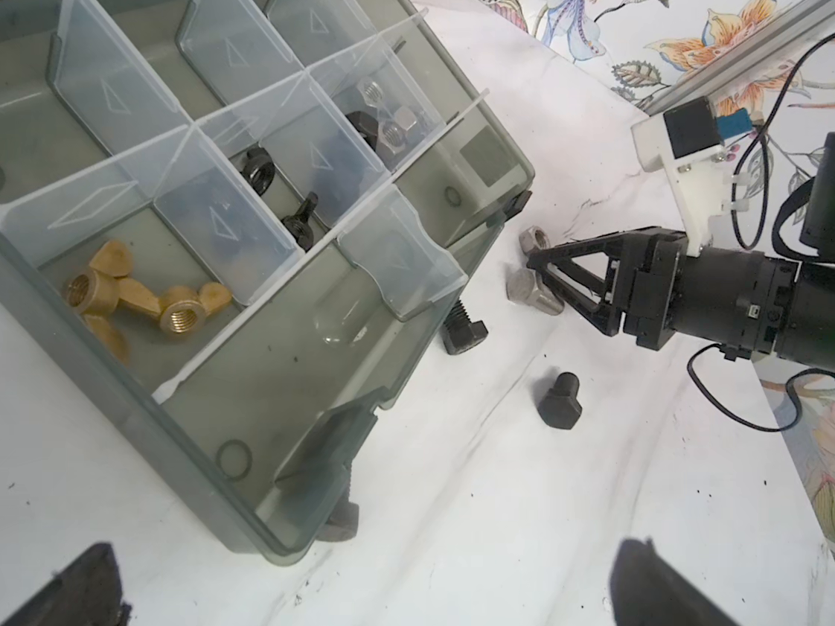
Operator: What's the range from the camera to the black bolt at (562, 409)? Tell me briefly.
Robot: It's about 332 millimeters away.
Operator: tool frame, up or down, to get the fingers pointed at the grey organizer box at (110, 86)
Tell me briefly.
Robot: Shift up.
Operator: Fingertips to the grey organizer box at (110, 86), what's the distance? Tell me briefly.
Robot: That's about 191 millimeters.
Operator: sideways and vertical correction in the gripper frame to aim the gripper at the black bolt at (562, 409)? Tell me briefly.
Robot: Go 131 millimeters right and 130 millimeters down.
